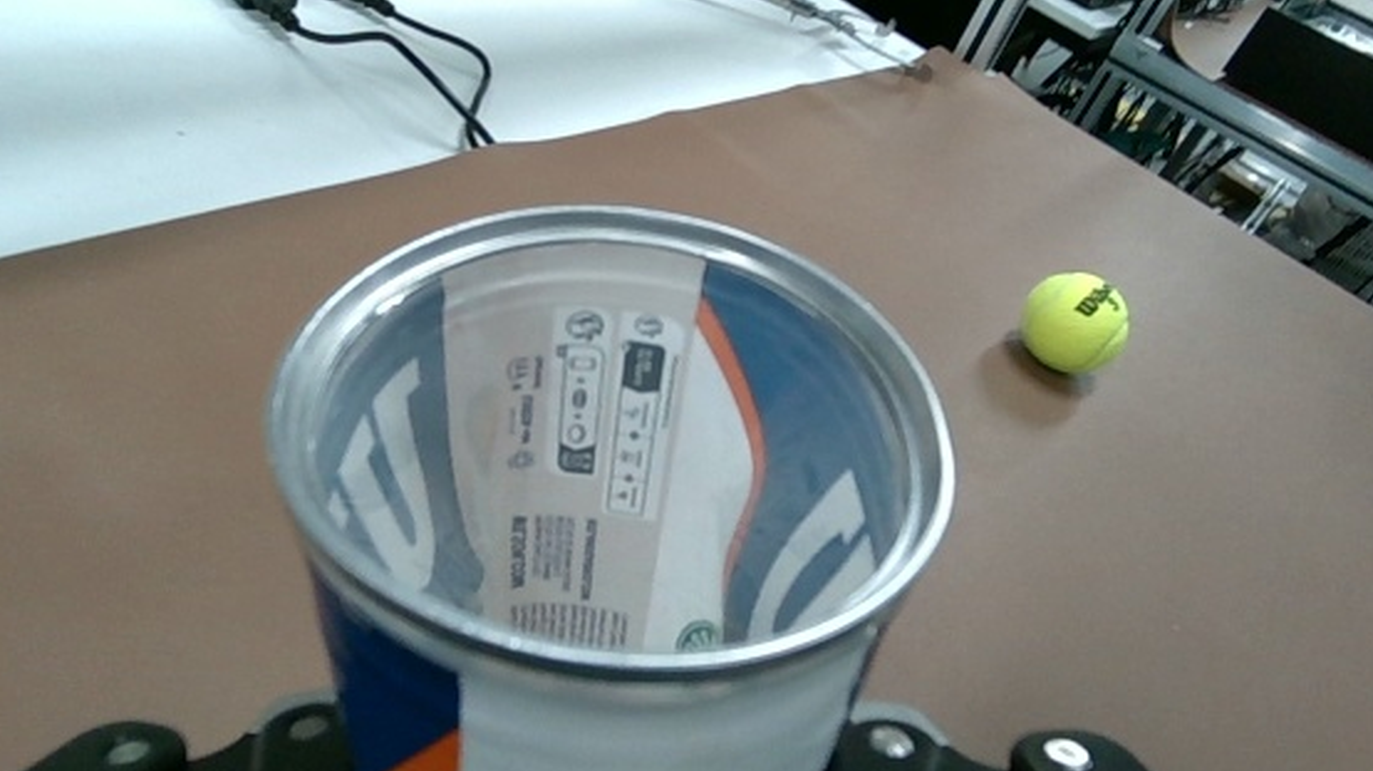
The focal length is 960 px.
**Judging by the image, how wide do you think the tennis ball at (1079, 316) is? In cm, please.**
6.5 centimeters

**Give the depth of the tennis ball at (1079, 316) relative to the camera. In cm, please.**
63.3 centimeters

